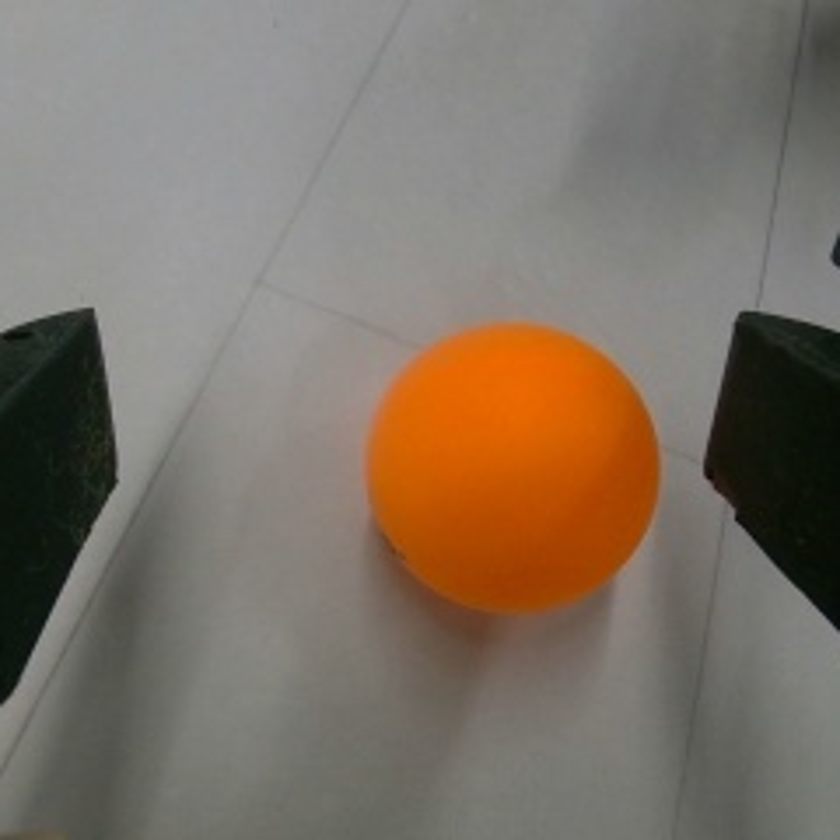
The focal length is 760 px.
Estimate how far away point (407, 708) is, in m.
0.111
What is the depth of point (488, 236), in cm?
15.2
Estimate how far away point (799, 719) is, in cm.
12.0
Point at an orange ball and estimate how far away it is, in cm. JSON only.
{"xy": [509, 439], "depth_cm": 9.0}
